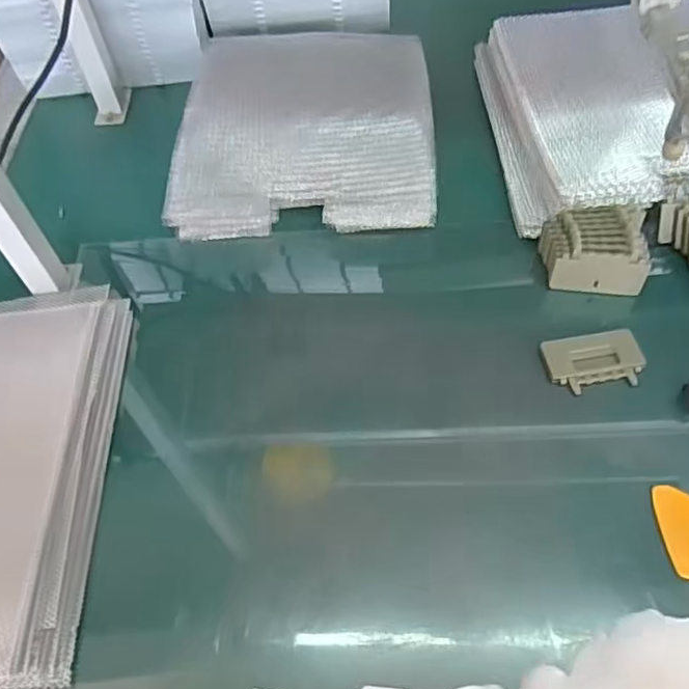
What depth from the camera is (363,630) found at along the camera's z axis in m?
0.47

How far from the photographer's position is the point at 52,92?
867 mm

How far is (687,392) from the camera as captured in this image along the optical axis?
54.2cm

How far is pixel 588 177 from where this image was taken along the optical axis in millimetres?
639

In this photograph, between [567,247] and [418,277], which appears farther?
[418,277]

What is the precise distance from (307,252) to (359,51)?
0.54 meters

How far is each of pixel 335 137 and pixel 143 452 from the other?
573 millimetres

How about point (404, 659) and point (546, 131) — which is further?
point (546, 131)

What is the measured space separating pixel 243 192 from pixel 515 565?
0.45 metres

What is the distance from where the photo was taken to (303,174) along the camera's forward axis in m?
0.68

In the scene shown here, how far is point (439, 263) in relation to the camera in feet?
4.28

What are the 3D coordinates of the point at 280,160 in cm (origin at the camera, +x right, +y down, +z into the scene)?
(-7.0, -20.1, 69.3)

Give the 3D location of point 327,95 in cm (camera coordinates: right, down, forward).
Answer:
(-2.0, -29.0, 74.0)

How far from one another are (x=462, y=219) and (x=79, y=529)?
3.157ft

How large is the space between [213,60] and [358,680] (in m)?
0.68

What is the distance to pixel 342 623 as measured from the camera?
469mm

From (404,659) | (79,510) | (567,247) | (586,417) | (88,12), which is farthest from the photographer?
(586,417)

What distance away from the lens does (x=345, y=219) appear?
0.67 meters

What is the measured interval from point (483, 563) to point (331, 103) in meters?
0.52

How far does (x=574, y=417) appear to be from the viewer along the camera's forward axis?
3.417ft

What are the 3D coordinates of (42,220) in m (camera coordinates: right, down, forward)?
(-0.430, -0.176, 0.898)

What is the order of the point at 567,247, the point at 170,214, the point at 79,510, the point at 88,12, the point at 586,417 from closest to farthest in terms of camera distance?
1. the point at 79,510
2. the point at 567,247
3. the point at 170,214
4. the point at 88,12
5. the point at 586,417
